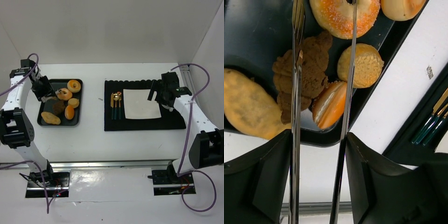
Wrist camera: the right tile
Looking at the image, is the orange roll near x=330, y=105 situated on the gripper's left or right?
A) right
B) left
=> A
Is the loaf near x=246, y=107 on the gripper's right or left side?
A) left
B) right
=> A
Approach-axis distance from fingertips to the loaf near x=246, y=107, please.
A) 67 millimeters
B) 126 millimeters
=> A
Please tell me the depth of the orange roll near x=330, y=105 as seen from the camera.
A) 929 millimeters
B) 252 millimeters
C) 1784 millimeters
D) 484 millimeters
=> B
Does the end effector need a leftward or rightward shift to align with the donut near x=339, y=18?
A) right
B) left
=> A
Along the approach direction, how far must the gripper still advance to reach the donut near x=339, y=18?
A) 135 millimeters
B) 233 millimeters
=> A
